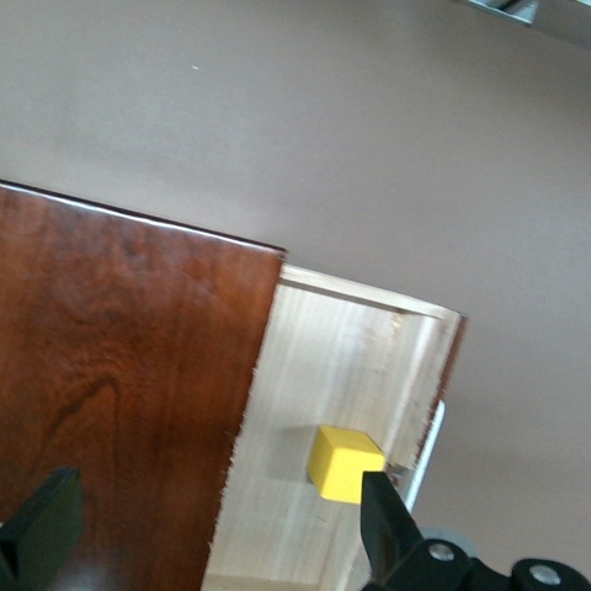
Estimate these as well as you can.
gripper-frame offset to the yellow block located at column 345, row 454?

right: 3.5 in; down: 3.6 in; forward: 9.4 in

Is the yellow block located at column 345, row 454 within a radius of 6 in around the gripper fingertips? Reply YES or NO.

NO

